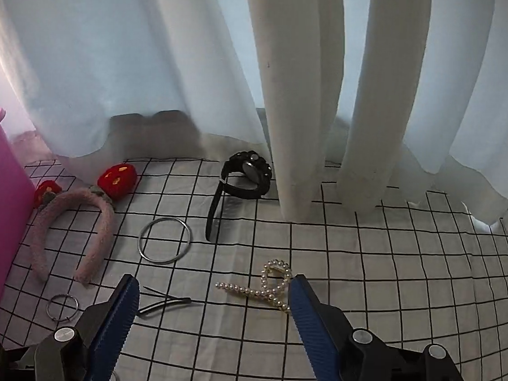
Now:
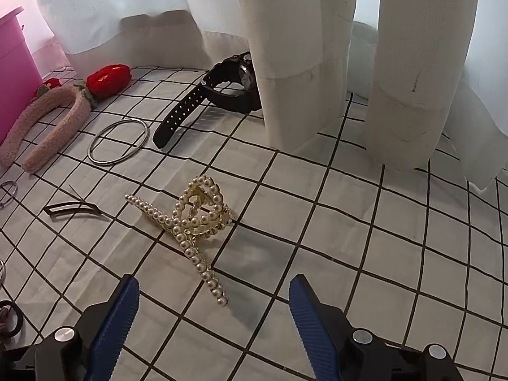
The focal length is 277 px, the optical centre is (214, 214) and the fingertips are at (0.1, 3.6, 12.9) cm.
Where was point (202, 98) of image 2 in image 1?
[222, 191]
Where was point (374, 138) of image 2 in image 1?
[348, 196]
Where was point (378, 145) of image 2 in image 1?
[350, 200]
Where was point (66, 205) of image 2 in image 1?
[155, 304]
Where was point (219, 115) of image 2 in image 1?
[237, 203]
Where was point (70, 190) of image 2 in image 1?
[147, 290]
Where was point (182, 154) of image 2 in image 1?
[229, 241]
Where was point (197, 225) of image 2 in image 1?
[281, 289]
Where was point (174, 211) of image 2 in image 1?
[263, 286]
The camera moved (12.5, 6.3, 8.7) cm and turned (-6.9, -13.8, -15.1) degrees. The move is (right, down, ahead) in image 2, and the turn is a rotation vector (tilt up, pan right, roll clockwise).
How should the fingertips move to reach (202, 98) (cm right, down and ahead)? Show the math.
Match in image 1: (222, 191)
Lens distortion: small
Corrected for the turn = (222, 191) rotated by (6.9, 13.8, 15.1) degrees = (301, 168)
Shift in x = 301 - 202 = 99 px
Pixels from centre = 301 - 214 = 87 px
Depth = (focal length * move right - pixels from centre * move ahead) / shift = (277 * 12.5 - 87 * 8.7) / 99 = (3462.5 - 756.9) / 99 = 2705.6 / 99 = 27.3 cm
Right of the camera ≈ -1.2 cm
Down from the camera ≈ -12.2 cm
From the fingertips = (right, down, depth) - fingertips = (-1.2, -12.2, 27.3) - (0.1, 3.6, 12.9) = (-1.3, -15.8, 14.4) cm
Is that point where the fingertips would close? no
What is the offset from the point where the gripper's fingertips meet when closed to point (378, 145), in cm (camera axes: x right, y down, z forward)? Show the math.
Match in image 1: (350, 200)
Lens distortion: significant, but it mostly cancels in the depth
Corrected for the turn = (350, 200) rotated by (6.9, 13.8, 15.1) degrees = (450, 214)
Shift in x = 450 - 378 = 72 px
Pixels from centre = 450 - 214 = 236 px
Depth = (focal length * move right - pixels from centre * move ahead) / shift = (277 * 12.5 - 236 * 8.7) / 72 = (3462.5 - 2053.2) / 72 = 1409.3 / 72 = 19.6 cm
Right of the camera ≈ 13.6 cm
Down from the camera ≈ -5.7 cm
From the fingertips = (right, down, depth) - fingertips = (13.6, -5.7, 19.6) - (0.1, 3.6, 12.9) = (13.5, -9.3, 6.7) cm
Is that point where the fingertips would close? no
